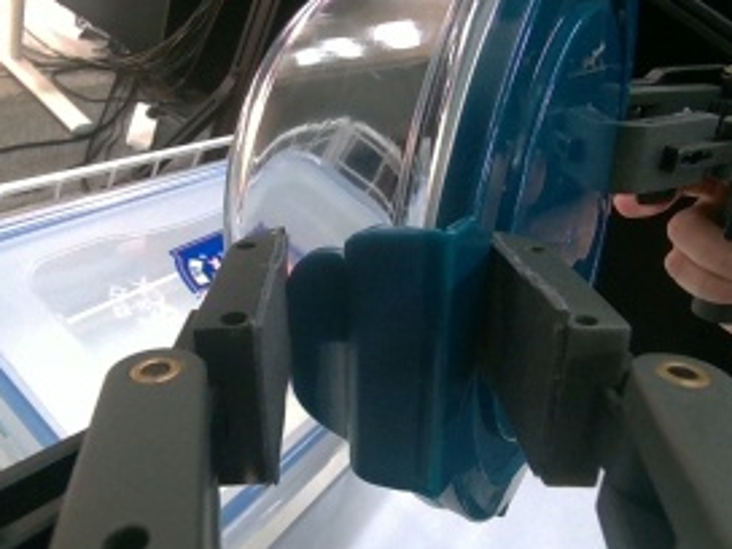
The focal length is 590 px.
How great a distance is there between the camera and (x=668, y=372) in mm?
78

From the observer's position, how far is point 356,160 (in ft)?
0.45

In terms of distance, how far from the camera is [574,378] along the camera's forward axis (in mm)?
83

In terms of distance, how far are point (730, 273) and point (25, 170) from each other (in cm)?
164.9

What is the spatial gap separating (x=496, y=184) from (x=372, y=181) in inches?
1.07

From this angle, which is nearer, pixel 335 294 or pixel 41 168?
pixel 335 294

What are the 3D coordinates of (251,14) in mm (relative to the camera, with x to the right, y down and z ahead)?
(-384, -868, 1965)

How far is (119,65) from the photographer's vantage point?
78.48 inches

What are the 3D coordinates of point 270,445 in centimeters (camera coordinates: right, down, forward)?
(-1.4, 2.5, 8.6)

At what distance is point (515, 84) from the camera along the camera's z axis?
11.8 cm

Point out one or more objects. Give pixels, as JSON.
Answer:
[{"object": "flat box", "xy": [87, 305]}]

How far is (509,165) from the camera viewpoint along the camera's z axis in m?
0.13

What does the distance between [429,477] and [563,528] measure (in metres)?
0.52

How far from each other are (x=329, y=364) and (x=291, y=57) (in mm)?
91

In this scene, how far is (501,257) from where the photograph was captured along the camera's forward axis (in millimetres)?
104

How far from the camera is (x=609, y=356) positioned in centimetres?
8.2

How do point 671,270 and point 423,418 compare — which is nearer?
point 423,418
